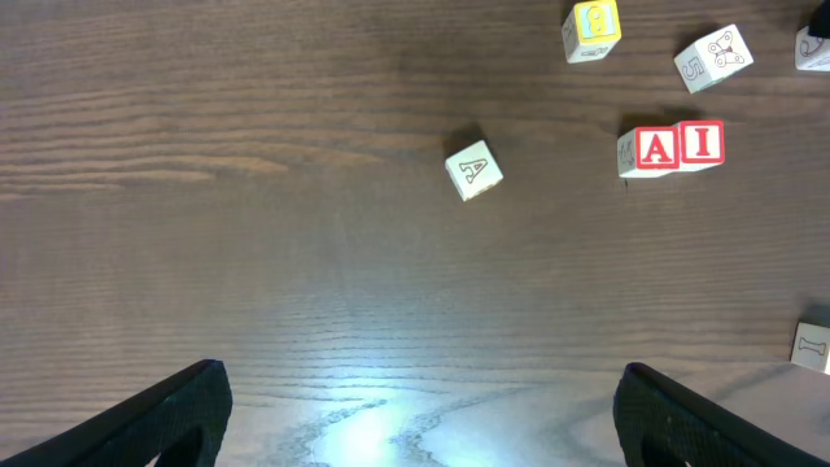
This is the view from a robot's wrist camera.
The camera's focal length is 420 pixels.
does the white block @ (x=811, y=344) fall within 84cm of gripper tips Answer: Yes.
